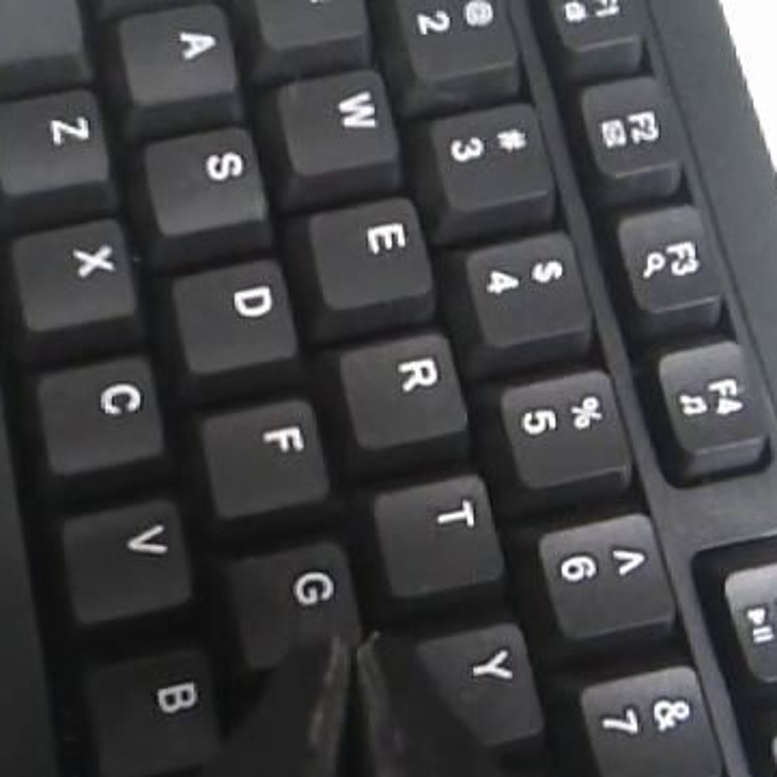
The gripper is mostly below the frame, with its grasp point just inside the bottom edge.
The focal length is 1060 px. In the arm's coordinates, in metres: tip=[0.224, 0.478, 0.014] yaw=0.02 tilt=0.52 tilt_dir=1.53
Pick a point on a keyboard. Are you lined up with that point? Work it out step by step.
Keyboard: at (171, 334)
Going straight down, the gripper lands at: (350, 767)
Error right in the image ~ -0.024 m
Error up in the image ~ 0.052 m
Image right, in the arm's axes = (cos(yaw), sin(yaw)) = (cos(0.02), sin(0.02)) = (1.000, 0.020)
Image up, in the arm's axes = (-sin(yaw), cos(yaw)) = (-0.020, 1.000)
Move = error right * image right + error up * image up = -0.024 * (1.000, 0.020) + 0.052 * (-0.020, 1.000) = (-0.025, 0.052) m
Goal = tip + move = (0.224, 0.478) + (-0.025, 0.052) = (0.199, 0.530) m
Length of the move = sqrt((-0.025)**2 + 0.052**2) = 0.058 m
Lined up (within 0.02 m)? 0.058 >= 0.02, so no
